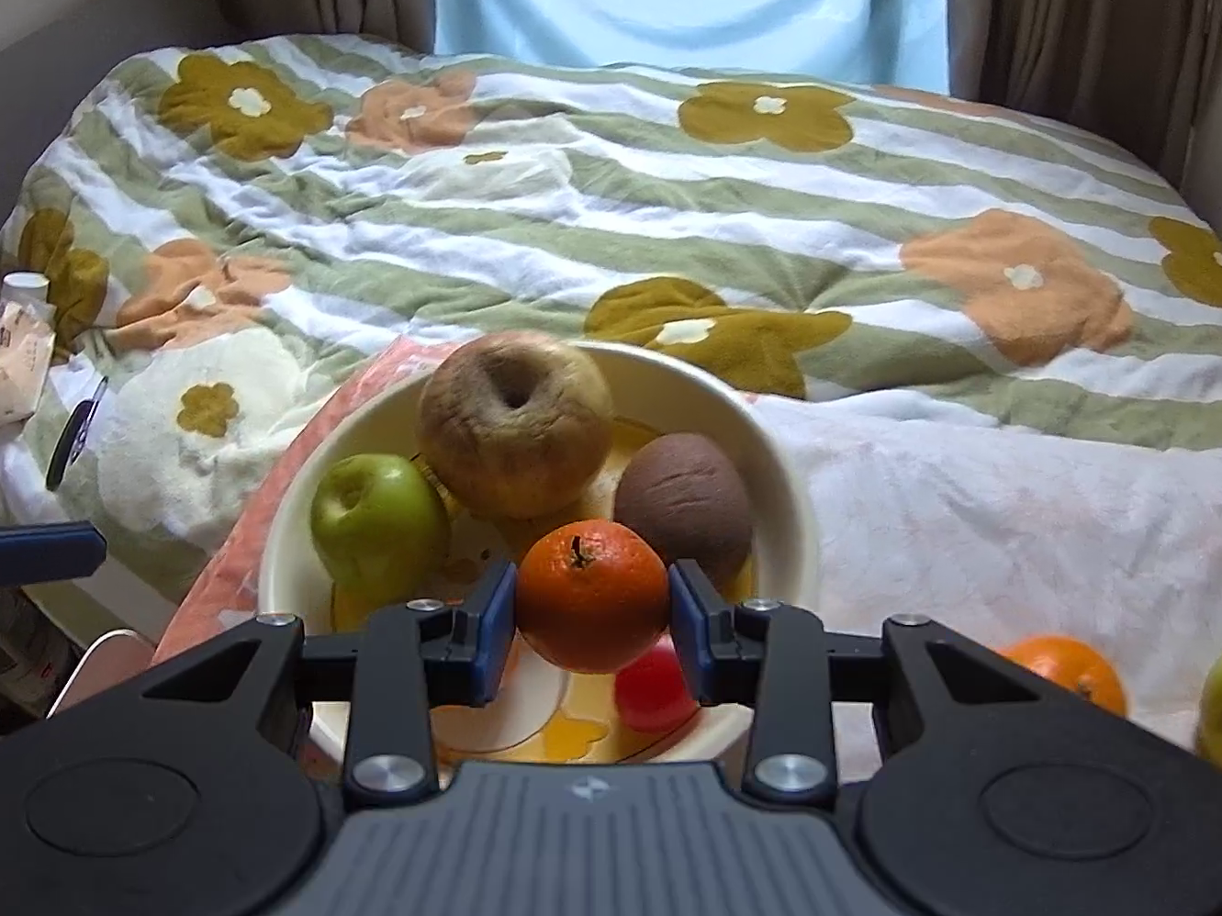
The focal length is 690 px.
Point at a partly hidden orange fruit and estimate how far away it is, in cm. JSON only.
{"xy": [590, 584], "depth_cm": 13.3}
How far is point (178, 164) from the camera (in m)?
0.878
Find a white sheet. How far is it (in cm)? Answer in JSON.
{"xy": [1147, 554], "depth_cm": 22.3}
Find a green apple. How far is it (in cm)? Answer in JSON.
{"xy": [382, 526], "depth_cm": 22.1}
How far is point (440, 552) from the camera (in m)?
0.235
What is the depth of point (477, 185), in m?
0.868
